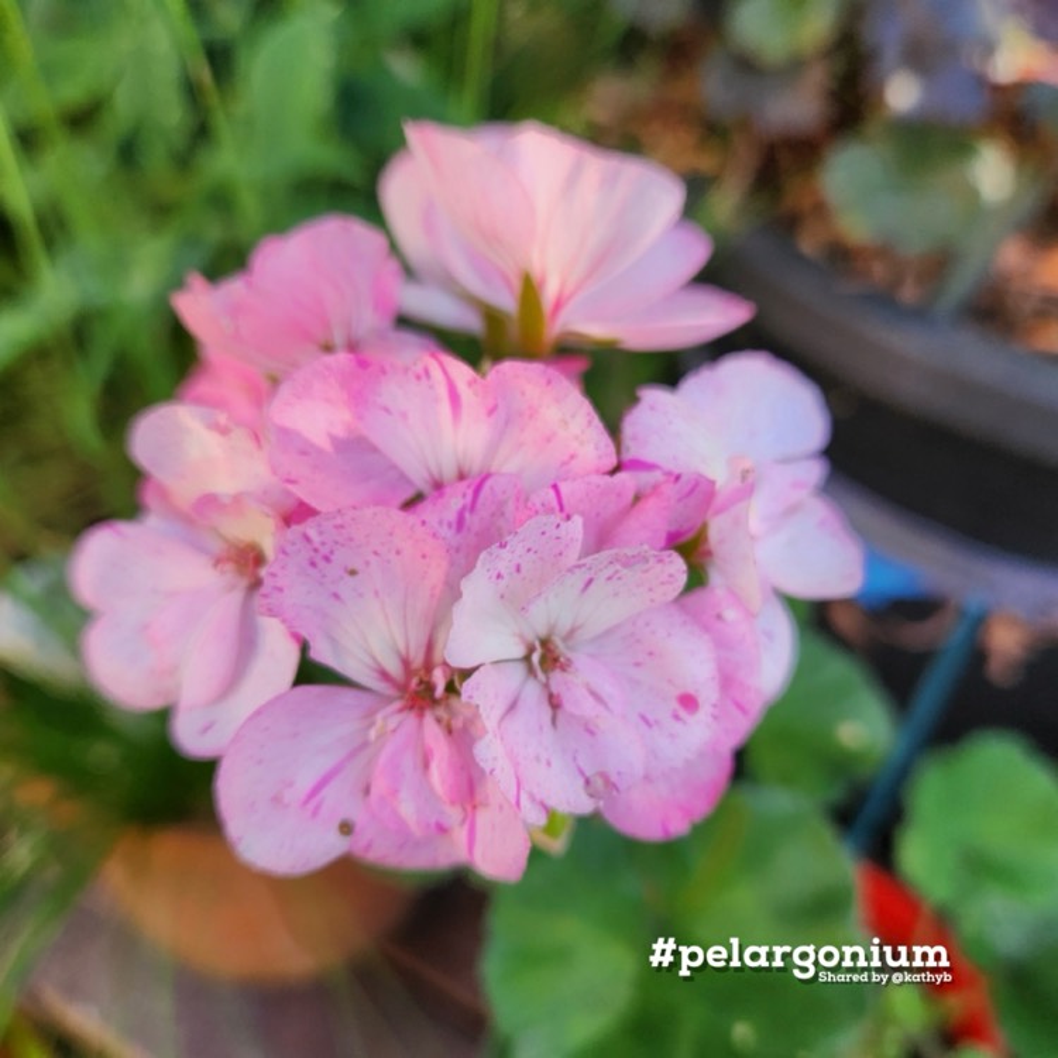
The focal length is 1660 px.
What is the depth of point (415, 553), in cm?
19.0
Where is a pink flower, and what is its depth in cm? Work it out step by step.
Pixel: (549, 243)
Opposite edges: (380, 186), (749, 308)
Apparent size = sqrt((749 - 380)**2 + (308 - 186)**2) = 389 px
Actual size ~ 5.0 cm
Depth = focal length * actual size / apparent size = 1660 * 5.0 / 389 = 21.3 cm
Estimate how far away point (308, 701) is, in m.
0.197
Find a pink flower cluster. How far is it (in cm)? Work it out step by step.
Pixel: (466, 525)
Opposite edges: (217, 801), (708, 248)
Apparent size = sqrt((708 - 217)**2 + (801 - 248)**2) = 740 px
Actual size ~ 8.9 cm
Depth = focal length * actual size / apparent size = 1660 * 8.9 / 740 = 20.0 cm
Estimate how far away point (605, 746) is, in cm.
19.4
